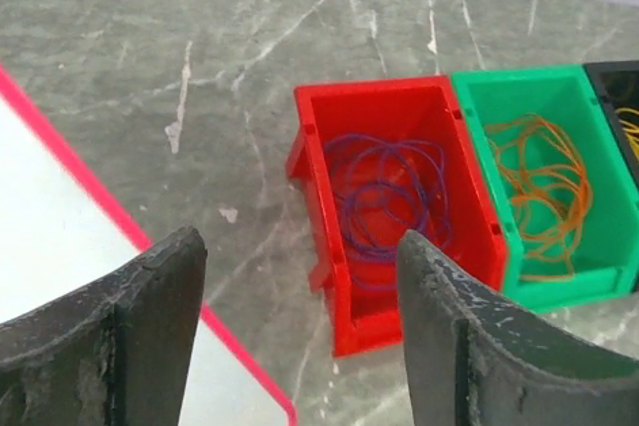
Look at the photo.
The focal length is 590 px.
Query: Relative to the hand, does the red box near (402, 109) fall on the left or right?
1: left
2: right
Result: 2
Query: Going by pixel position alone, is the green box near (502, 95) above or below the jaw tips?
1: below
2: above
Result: 2
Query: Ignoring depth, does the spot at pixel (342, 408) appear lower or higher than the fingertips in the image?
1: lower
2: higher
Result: 1
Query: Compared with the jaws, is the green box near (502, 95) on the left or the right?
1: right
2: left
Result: 1
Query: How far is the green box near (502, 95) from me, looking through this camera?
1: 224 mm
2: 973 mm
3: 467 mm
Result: 3
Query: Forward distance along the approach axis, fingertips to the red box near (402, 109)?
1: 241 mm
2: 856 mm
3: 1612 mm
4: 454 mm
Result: 1
